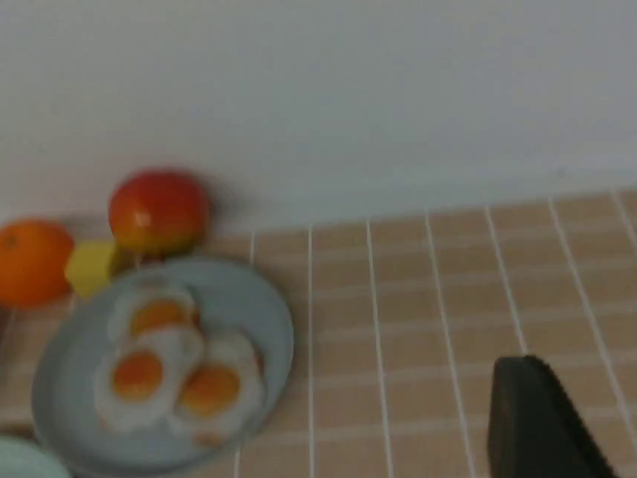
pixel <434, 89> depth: 49.2 cm
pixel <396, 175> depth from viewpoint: 55.5 cm
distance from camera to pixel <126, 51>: 46.4 cm
